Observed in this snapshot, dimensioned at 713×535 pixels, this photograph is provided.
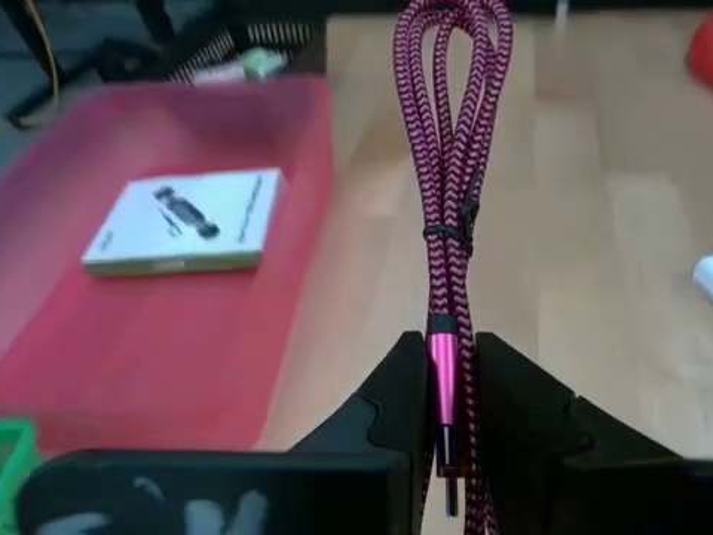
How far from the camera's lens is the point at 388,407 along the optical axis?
0.069 m

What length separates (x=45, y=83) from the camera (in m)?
2.556

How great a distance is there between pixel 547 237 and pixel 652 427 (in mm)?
130

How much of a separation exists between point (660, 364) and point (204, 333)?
0.802 feet

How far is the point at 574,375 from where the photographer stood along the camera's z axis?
23.1cm

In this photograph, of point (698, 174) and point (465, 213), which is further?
point (698, 174)

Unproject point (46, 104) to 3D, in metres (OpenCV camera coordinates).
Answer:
(-1.483, -0.781, 2.409)

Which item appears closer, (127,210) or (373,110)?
(127,210)

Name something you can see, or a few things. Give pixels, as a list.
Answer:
- bundled red braided cord (449, 134)

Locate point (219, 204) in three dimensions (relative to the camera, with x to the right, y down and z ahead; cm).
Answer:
(-9.3, -4.3, 33.6)

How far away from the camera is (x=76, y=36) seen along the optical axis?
2971mm

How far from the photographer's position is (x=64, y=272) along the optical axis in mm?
332

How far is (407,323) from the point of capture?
10.53 inches

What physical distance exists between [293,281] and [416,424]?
21.3 centimetres

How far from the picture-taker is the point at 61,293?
0.320m

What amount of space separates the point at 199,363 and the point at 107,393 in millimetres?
49

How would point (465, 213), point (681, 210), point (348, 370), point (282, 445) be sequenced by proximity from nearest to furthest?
point (465, 213), point (282, 445), point (348, 370), point (681, 210)

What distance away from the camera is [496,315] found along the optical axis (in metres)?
0.262
